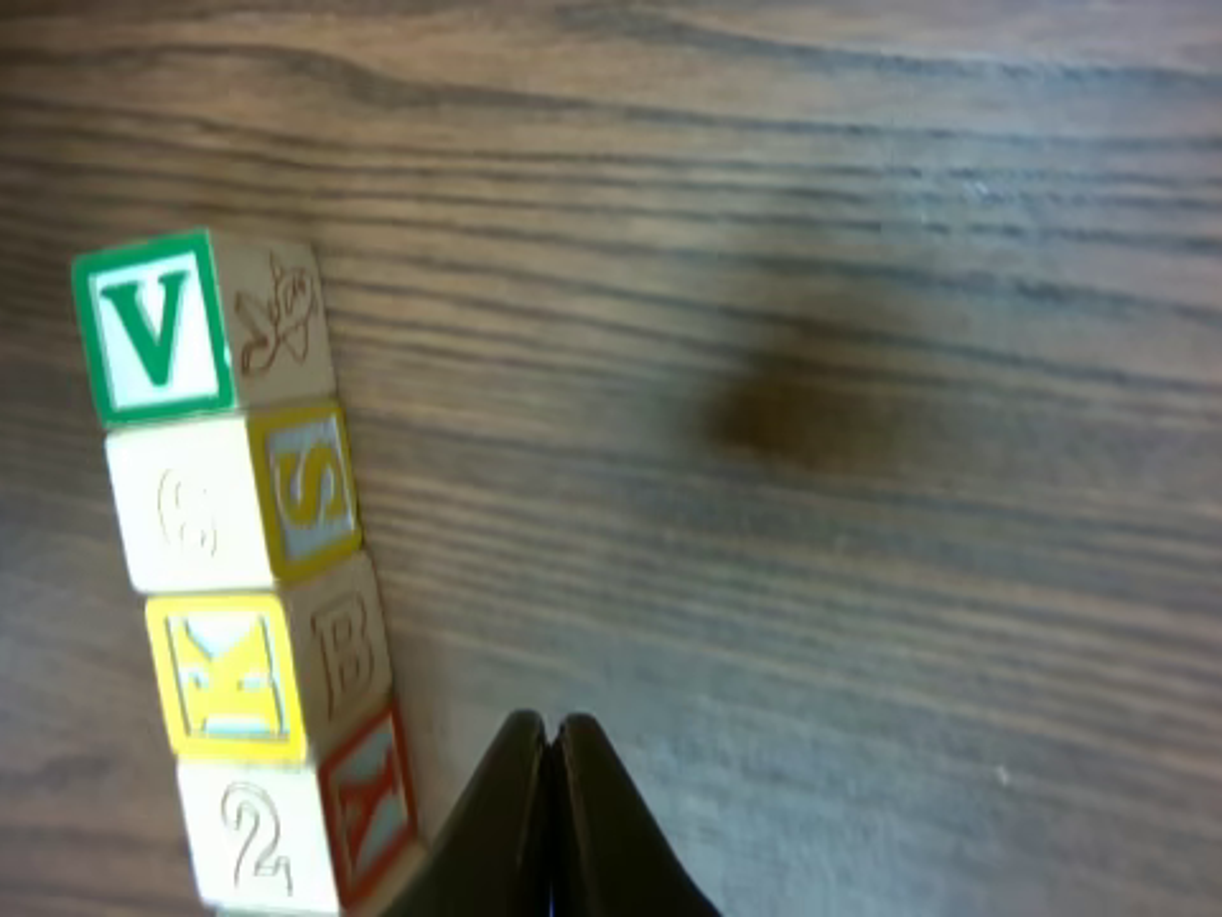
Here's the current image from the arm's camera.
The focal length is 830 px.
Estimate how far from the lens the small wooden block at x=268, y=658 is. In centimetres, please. ~13.9 cm
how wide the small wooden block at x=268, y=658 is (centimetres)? ~4.0 cm
